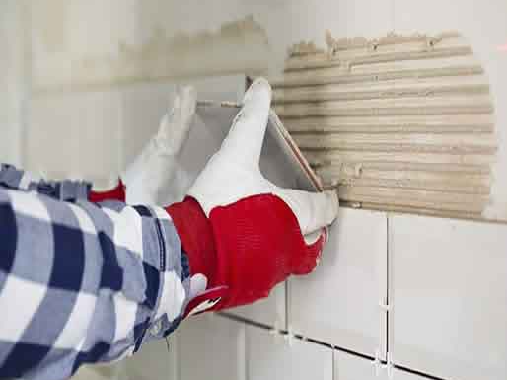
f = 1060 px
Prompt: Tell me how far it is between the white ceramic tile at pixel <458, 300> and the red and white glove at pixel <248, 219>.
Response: They're about 15.6 cm apart.

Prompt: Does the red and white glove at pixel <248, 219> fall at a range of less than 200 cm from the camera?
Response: yes

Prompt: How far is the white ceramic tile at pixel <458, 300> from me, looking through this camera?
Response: Looks like 73.1 cm.

